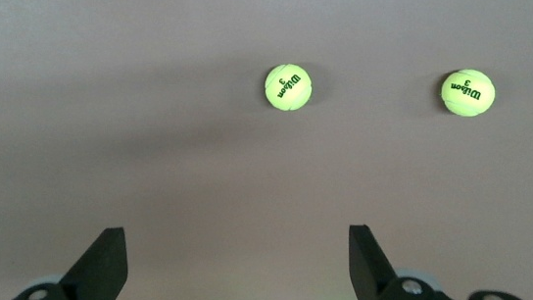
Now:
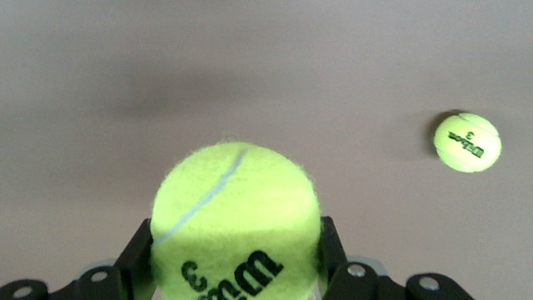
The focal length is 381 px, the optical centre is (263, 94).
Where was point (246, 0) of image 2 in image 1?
[281, 0]
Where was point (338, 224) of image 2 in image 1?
[373, 179]
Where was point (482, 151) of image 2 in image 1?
[479, 93]
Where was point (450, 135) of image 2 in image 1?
[452, 86]
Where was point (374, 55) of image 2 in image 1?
[383, 32]
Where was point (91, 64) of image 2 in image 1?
[169, 61]
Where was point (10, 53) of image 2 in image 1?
[109, 58]
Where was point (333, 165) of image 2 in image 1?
[362, 126]
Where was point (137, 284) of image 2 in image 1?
on the gripper
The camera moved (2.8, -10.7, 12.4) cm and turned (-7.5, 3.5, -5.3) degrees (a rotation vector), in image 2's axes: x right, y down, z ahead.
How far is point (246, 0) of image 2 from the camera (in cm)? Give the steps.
Same point in image 1: (281, 0)
Lens distortion: small
With the camera's turn undone = (281, 0) rotated by (7.5, -3.5, 5.3) degrees = (269, -54)
Shift in y = -54 - 0 = -54 px
Pixels from centre = -54 - 94 = -148 px
Depth = (focal length * move down - pixels from centre * move ahead) / shift = (381 * (-10.7) - (-148) * 12.4) / (-54) = (-4076.7 - (-1835.2)) / (-54) = -2241.5 / (-54) = 41.5 cm
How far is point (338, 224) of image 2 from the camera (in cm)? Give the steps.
Same point in image 1: (373, 179)
Lens distortion: small
With the camera's turn undone = (373, 179) rotated by (7.5, -3.5, 5.3) degrees = (340, 135)
Shift in y = 135 - 224 = -89 px
Pixels from centre = 135 - 94 = 41 px
Depth = (focal length * move down - pixels from centre * move ahead) / shift = (381 * (-10.7) - 41 * 12.4) / (-89) = (-4076.7 - 508.4) / (-89) = -4585.1 / (-89) = 51.5 cm
